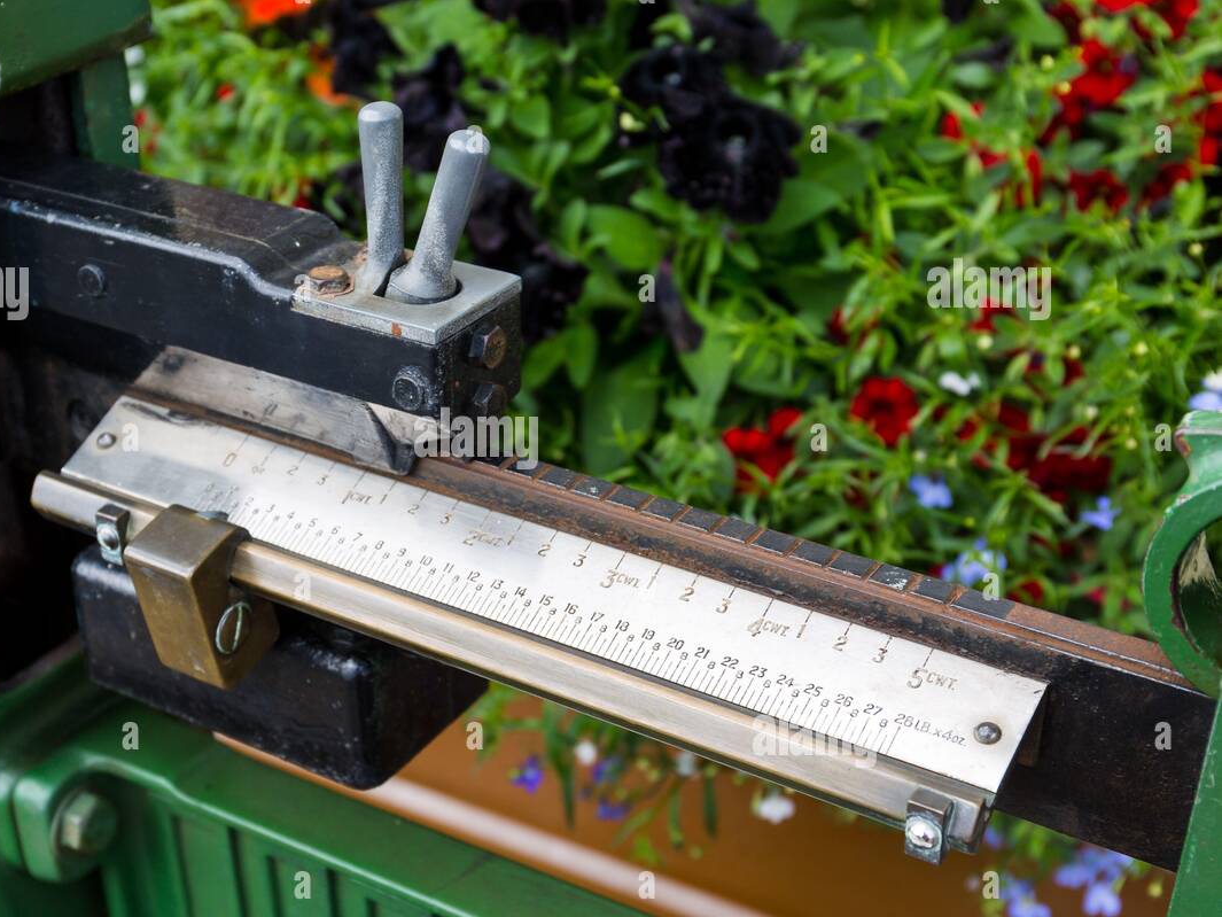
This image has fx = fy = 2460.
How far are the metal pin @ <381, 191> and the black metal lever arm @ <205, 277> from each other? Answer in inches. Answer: The real-world distance between the metal pin @ <381, 191> and the black metal lever arm @ <205, 277> is approximately 3.1 inches.
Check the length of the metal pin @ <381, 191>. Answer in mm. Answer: A ruler laid along the metal pin @ <381, 191> would read about 62 millimeters.
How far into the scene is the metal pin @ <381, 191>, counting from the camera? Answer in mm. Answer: The metal pin @ <381, 191> lies at roughly 799 millimeters from the camera.
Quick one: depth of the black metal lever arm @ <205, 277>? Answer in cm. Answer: The camera is separated from the black metal lever arm @ <205, 277> by 83.9 centimeters.
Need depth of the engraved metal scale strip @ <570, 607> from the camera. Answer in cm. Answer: The engraved metal scale strip @ <570, 607> sits 80.5 centimeters from the camera.
